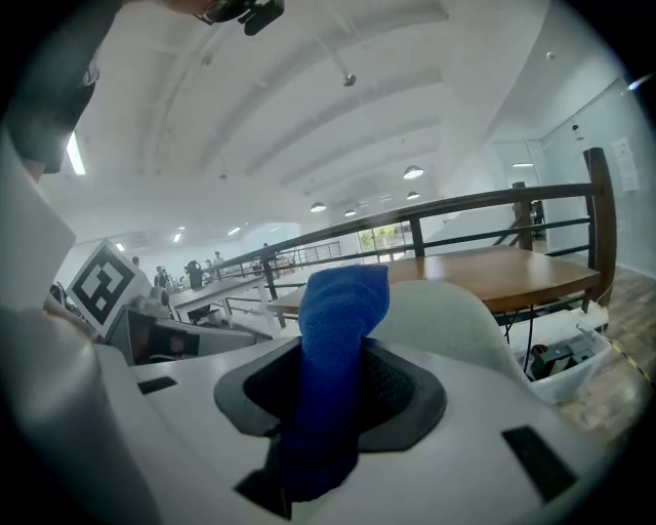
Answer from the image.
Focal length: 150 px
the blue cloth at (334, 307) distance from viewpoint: 0.1 meters
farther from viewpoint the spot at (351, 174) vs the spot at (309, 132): the spot at (351, 174)
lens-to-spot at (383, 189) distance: 5.1 meters
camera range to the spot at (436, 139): 3.1 meters
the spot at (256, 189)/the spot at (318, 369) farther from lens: the spot at (256, 189)
